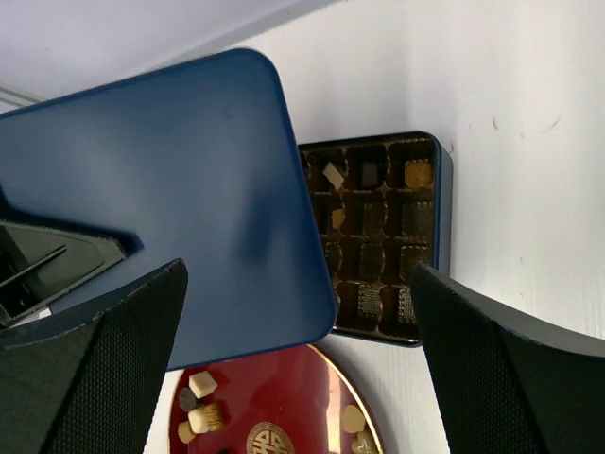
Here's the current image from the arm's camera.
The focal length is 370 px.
estimated depth of point x=279, y=249 (cm) = 22.4
farthest of point x=204, y=176 and point x=433, y=146 = point x=433, y=146
point x=201, y=37 camera range (cm) = 56.0
depth at point x=508, y=43 (cm) = 34.1
measured depth of point x=459, y=52 (cm) = 36.4
measured distance point x=204, y=176 to point x=544, y=110 (cm) = 29.6
